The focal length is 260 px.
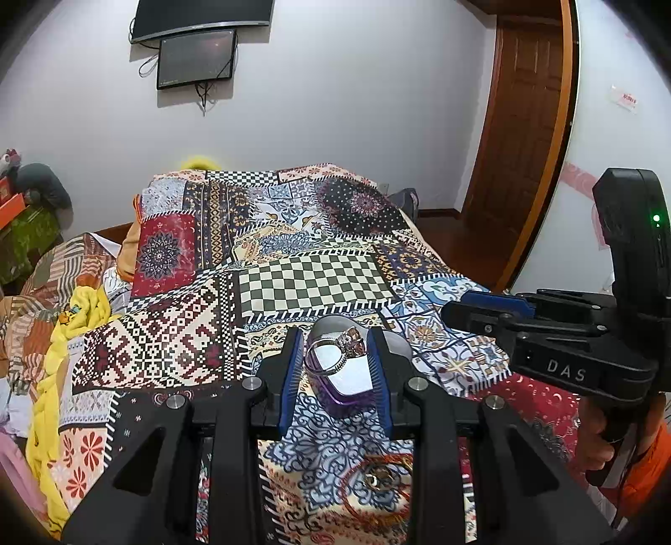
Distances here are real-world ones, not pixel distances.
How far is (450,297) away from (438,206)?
6.581 feet

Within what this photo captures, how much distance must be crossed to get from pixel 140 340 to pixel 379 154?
1.705m

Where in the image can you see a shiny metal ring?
(331, 356)

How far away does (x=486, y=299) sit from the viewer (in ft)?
0.550

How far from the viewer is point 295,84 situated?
112.6cm

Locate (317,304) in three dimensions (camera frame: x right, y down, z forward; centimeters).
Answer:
(-2.4, 4.3, 32.1)

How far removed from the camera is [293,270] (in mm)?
347

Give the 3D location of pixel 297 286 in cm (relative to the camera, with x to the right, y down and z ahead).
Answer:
(-5.1, 2.1, 33.6)

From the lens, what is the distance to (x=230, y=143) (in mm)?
1200

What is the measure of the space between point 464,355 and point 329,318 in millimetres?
167

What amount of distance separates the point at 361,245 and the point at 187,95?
1268 mm

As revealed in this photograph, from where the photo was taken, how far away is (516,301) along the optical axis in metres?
0.148

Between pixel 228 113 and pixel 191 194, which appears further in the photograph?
pixel 228 113

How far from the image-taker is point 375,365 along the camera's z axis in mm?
97

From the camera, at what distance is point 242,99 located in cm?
107.5

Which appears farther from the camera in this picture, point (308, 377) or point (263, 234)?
point (263, 234)

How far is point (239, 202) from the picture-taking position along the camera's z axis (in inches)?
23.63

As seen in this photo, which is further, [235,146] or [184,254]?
[235,146]
